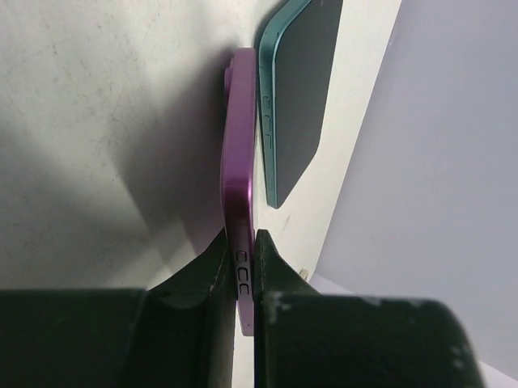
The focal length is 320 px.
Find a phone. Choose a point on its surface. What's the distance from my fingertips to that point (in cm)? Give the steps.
Where the fingertips would meet: pixel (246, 234), depth ≈ 14.9 cm
Phone: pixel (239, 73), depth ≈ 10.5 cm
Ahead = object depth - fingertip depth = 10.5 - 14.9 = -4.4 cm
Right of the fingertips ≈ -0.1 cm
Down from the fingertips ≈ -5.8 cm
Straight-line distance = √(ahead² + right² + down²) = √((-4.4)² + (-0.1)² + (-5.8)²) = 7.3 cm
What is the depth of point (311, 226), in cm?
48.8
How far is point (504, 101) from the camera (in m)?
0.38
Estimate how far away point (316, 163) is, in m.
0.33
